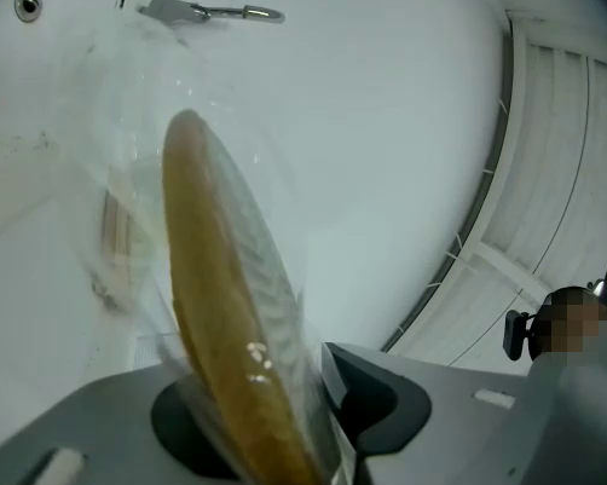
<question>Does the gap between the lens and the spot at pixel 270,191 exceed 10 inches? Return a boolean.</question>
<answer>true</answer>
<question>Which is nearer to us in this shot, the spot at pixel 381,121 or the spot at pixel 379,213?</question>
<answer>spot at pixel 381,121</answer>
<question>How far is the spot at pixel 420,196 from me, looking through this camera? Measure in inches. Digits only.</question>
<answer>31.2</answer>
